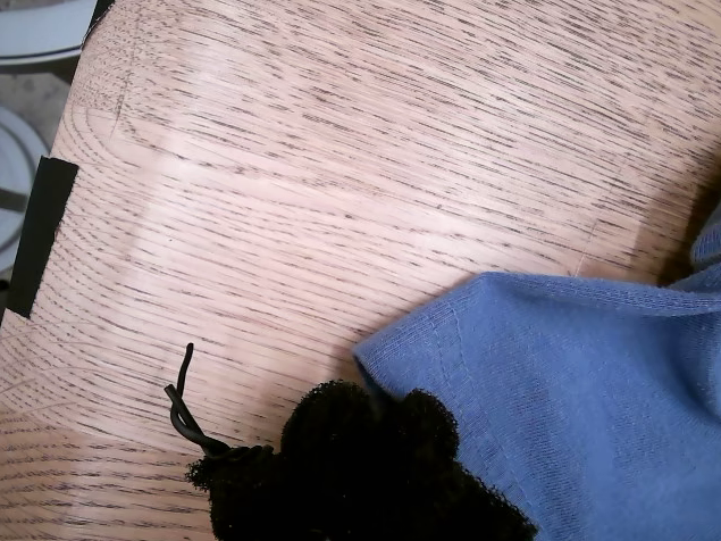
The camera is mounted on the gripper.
Question: Is the spot at pixel [187, 52] less than 0.04 m out from the lens? (yes/no)
Answer: no

Question: 0.17 m: is the spot at pixel [25, 49] farther than that from the camera? (yes/no)
Answer: no

Question: dist the spot at pixel [685, 51] to the spot at pixel [428, 234]?
Answer: Just about 0.083 m.

